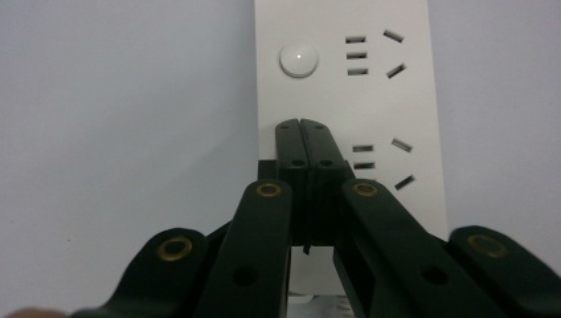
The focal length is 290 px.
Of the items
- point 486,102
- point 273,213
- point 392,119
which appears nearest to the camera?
point 273,213

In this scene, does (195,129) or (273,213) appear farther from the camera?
(195,129)

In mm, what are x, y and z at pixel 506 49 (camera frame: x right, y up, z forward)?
(110, 53, 139)

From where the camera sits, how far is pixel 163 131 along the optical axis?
0.14 meters

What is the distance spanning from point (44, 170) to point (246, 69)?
116 millimetres

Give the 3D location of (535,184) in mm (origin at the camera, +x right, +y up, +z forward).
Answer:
(118, -12, 132)

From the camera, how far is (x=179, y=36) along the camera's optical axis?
0.490 ft

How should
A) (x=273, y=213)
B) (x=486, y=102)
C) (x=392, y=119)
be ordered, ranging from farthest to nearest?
(x=486, y=102)
(x=392, y=119)
(x=273, y=213)

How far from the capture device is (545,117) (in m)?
0.14

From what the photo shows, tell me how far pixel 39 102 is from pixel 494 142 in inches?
9.08

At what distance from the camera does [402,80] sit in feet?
0.36

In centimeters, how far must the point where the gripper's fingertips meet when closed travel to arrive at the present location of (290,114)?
1.3

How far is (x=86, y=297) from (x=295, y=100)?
0.450 feet

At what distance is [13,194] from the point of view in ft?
0.48

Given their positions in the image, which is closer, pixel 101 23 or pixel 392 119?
pixel 392 119

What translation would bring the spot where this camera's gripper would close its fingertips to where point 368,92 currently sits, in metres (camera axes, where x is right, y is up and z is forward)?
(0.029, 0.021, 0.002)

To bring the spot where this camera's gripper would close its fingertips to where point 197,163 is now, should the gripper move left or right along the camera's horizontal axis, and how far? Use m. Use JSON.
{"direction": "left", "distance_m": 0.045}

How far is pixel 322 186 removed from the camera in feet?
0.26

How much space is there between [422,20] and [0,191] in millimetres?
215

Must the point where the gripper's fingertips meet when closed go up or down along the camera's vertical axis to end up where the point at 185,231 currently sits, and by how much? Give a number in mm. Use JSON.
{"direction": "down", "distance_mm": 21}

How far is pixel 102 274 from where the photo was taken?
0.14 m

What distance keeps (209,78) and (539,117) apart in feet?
0.53

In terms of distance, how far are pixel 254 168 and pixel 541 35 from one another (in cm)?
15.4

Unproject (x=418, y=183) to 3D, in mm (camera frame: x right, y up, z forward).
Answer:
(51, -9, 106)

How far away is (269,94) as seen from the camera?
0.11 meters

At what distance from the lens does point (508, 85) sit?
0.450 feet

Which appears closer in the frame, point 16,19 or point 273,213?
point 273,213
